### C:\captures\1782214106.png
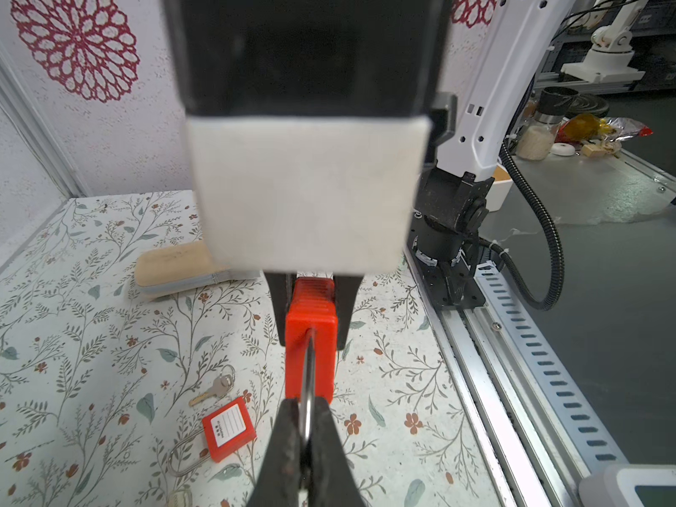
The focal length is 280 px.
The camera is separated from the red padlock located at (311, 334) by eleven centimetres.
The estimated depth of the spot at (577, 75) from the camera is one hundred six centimetres.
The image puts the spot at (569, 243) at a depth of fifty-two centimetres.
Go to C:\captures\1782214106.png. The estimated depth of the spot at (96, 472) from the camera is twenty-six centimetres.
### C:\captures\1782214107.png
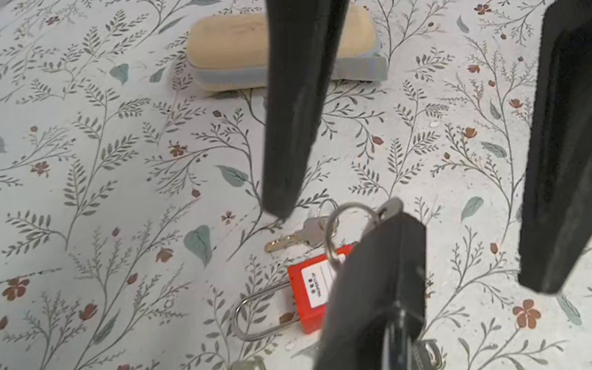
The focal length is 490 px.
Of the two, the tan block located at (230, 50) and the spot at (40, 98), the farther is the spot at (40, 98).
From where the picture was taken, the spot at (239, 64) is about forty-five centimetres away.
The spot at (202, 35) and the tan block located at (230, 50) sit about three centimetres from each other.
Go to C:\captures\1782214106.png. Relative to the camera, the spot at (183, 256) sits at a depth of forty-one centimetres.
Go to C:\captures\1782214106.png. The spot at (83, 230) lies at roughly fifty-one centimetres from the camera.
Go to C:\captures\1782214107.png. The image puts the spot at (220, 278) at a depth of thirty-seven centimetres.
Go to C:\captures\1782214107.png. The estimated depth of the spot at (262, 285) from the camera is thirty-six centimetres.
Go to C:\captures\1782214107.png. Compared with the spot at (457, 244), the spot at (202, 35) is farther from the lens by twelve centimetres.
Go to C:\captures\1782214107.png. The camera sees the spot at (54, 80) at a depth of fifty-four centimetres.
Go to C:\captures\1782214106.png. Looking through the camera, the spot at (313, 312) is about eleven centimetres away.
